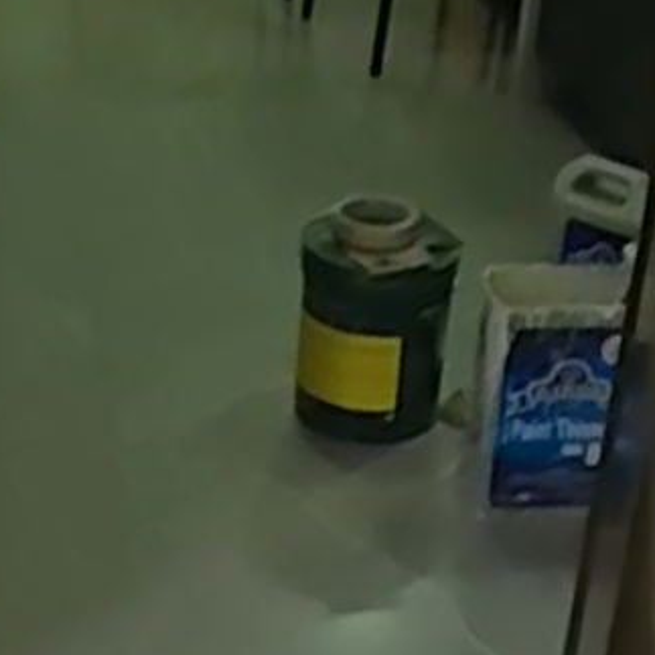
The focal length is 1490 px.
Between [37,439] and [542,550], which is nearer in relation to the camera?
[542,550]

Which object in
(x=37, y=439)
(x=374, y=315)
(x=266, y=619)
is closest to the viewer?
(x=266, y=619)

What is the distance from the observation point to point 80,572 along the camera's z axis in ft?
5.09

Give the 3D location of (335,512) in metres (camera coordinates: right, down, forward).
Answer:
(0.008, 0.183, 1.483)

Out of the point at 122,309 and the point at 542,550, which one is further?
the point at 122,309

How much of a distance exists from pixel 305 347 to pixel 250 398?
0.11 m

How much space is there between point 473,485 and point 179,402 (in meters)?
0.36

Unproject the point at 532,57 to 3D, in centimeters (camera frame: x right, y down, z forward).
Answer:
(40.1, -52.8, 291.4)

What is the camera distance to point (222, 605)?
4.397 ft

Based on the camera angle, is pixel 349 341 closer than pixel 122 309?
Yes

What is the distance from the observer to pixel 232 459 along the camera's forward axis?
65.06 inches

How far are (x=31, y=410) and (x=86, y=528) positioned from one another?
179 millimetres

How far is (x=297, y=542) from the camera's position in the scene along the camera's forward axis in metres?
1.43

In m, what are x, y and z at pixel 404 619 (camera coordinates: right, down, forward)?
(0.070, 0.264, 1.350)

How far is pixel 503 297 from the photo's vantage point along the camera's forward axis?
150.1 centimetres

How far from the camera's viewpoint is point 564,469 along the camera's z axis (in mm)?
1482

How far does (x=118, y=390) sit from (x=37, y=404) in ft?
0.31

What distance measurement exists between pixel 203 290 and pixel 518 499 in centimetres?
51.4

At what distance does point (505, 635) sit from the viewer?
132.8 cm

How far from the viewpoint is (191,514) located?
5.323 ft

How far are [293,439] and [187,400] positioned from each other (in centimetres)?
13.8

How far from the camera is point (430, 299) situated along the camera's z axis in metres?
1.53

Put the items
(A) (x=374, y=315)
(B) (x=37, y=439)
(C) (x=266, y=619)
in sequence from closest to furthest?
(C) (x=266, y=619), (A) (x=374, y=315), (B) (x=37, y=439)
